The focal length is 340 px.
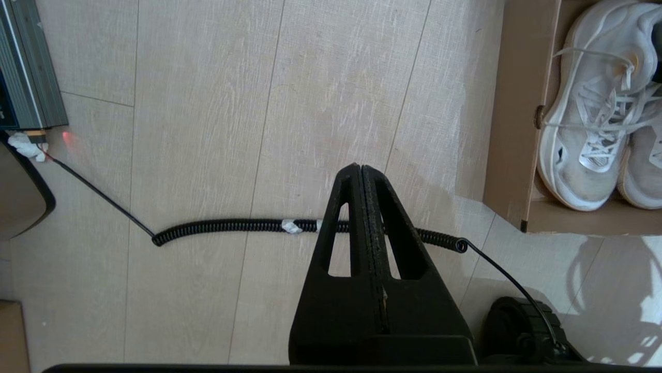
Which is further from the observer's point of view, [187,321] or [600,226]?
[187,321]

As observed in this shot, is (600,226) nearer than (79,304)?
Yes

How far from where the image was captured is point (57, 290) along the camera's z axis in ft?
2.12

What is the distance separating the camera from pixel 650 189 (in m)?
0.50

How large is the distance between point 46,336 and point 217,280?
398 millimetres

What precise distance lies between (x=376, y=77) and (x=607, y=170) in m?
0.38

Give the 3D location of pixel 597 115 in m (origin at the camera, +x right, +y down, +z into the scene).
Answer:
(0.385, -0.109, 0.478)

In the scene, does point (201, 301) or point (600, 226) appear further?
point (201, 301)

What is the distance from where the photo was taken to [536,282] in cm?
61.8

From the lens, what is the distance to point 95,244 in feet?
2.01

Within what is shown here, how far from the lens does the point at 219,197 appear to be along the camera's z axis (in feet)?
1.90

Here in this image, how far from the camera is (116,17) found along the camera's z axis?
1.631 ft

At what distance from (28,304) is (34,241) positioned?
0.485 feet

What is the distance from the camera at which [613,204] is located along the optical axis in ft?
1.73

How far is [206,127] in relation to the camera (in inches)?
21.46

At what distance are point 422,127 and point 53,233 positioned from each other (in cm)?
68.8

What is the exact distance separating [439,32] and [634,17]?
0.800 ft

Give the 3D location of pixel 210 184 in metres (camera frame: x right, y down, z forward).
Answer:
(-0.208, -0.012, 0.573)

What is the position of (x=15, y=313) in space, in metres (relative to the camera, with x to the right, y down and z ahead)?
(-0.619, 0.239, 0.650)

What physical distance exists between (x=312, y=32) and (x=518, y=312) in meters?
0.56

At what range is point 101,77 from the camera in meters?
0.52
